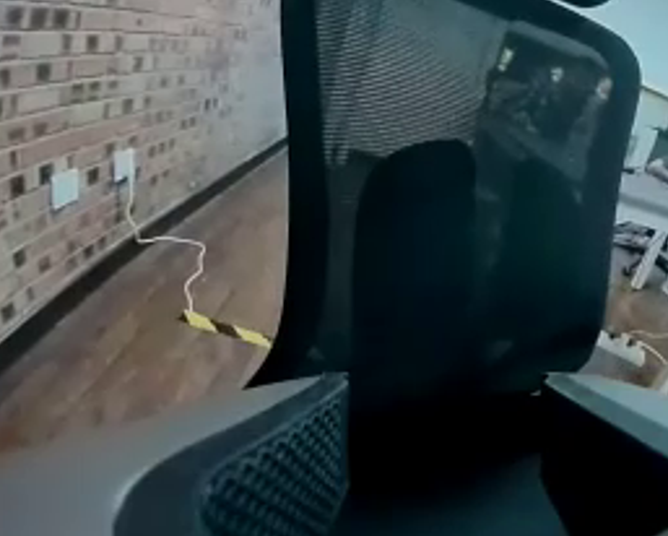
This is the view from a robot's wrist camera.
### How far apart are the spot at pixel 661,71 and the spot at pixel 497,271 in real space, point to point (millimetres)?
3080

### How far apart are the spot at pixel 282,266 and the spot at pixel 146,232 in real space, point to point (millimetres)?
526

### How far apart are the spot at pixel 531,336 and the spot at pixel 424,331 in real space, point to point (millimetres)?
157

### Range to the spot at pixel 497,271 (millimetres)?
424

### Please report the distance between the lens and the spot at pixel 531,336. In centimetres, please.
46

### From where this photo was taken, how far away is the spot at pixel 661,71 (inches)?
79

